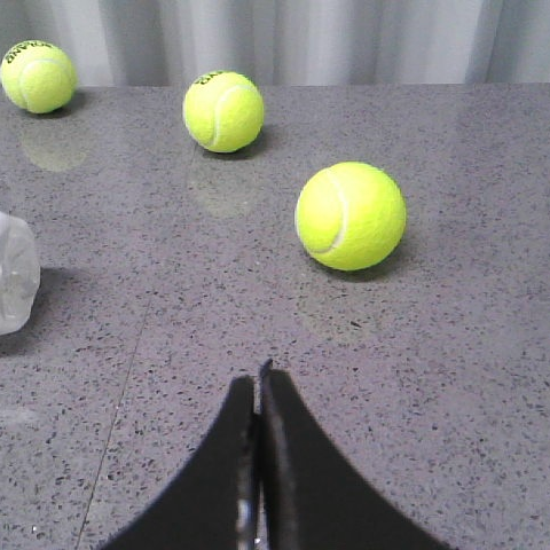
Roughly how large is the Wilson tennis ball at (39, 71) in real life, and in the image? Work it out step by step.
True size ≈ 6.5 cm
Edge pixels: (22, 108), (53, 45)
Size in pixels = √((53 − 22)² + (108 − 45)²) = 70 px
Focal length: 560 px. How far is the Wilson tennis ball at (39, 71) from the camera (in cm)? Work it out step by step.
Distance = focal length × true size ÷ size in pixels = 560 × 6.5 ÷ 70 = 52.0 cm
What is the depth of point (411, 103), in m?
0.564
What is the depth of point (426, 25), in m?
0.584
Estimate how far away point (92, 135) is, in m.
0.521
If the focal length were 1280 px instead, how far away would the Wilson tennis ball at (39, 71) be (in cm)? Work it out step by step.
Distance = focal length × true size ÷ size in pixels = 1280 × 6.5 ÷ 70 = 118.9 cm
